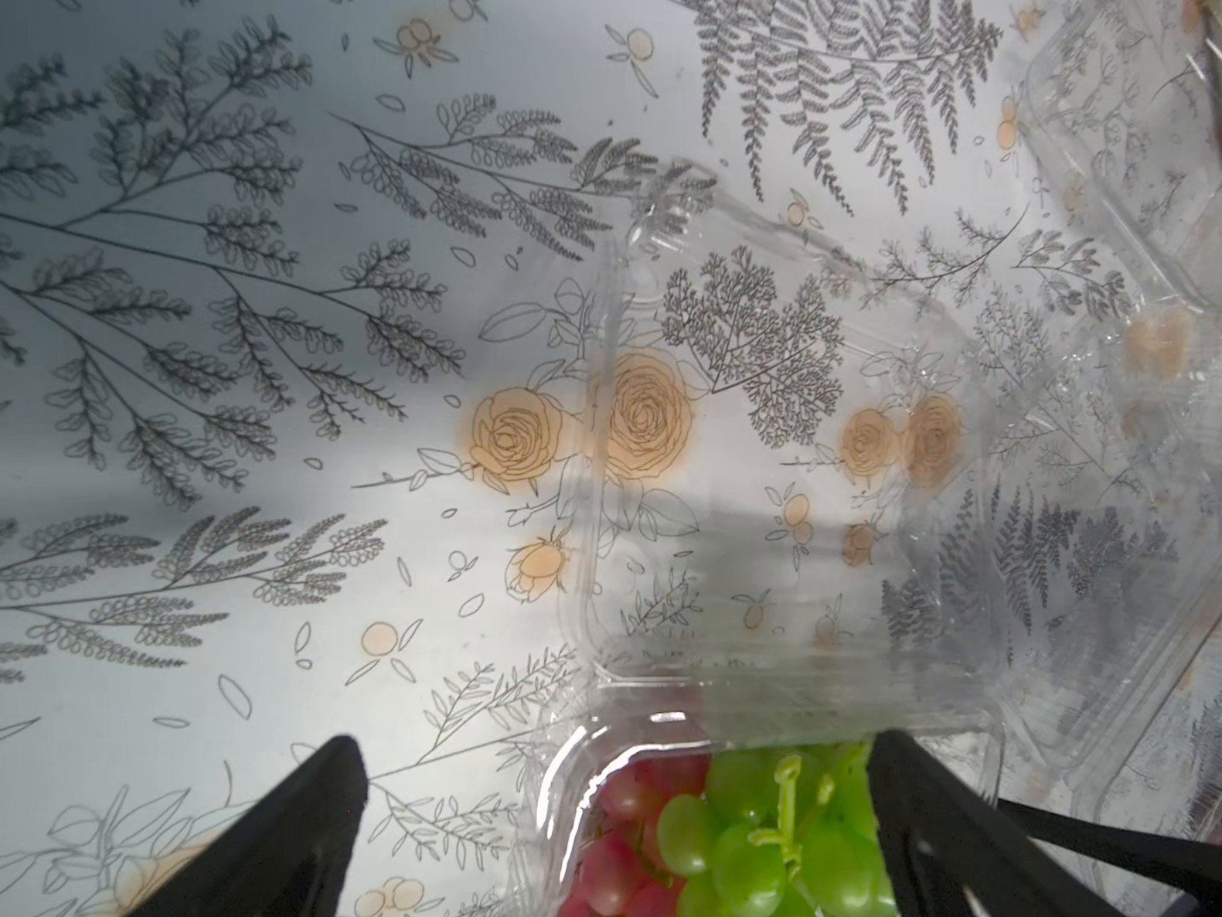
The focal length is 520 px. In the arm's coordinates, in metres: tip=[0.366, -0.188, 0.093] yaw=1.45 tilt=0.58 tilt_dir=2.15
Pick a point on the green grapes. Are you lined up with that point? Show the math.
Green grapes: at (767, 850)
Going straight down, the gripper lands at: (504, 612)
Offset right in the picture ≈ 0.050 m
Offset up in the picture ≈ -0.045 m
Picture right, in the arm's axes = (cos(yaw), sin(yaw)) = (cos(1.45), sin(1.45)) = (0.121, 0.993)
Picture up, in the arm's axes = (-sin(yaw), cos(yaw)) = (-0.993, 0.121)
Move = offset right × picture right + offset up × picture up = 0.050 × (0.121, 0.993) + (-0.045) × (-0.993, 0.121) = (0.051, 0.044) m
Goal = tip + move = (0.366, -0.188) + (0.051, 0.044) = (0.417, -0.144) m
Length of the move = √(0.051² + 0.044²) = 0.067 m
Lined up (within 0.02 m)? 0.067 ≥ 0.02, so no
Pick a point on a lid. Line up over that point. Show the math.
Lid: at (784, 481)
Going straight down, the gripper lands at: (504, 612)
Offset right in the picture ≈ 0.109 m
Offset up in the picture ≈ 0.031 m
Picture right, in the arm's axes = (cos(yaw), sin(yaw)) = (cos(1.45), sin(1.45)) = (0.121, 0.993)
Picture up, in the arm's axes = (-sin(yaw), cos(yaw)) = (-0.993, 0.121)
Move = offset right × picture right + offset up × picture up = 0.109 × (0.121, 0.993) + 0.031 × (-0.993, 0.121) = (-0.018, 0.112) m
Goal = tip + move = (0.366, -0.188) + (-0.018, 0.112) = (0.348, -0.076) m
Length of the move = √((-0.018)² + 0.112²) = 0.113 m
Lined up before moving (within 0.02 m)? 0.113 ≥ 0.02, so no
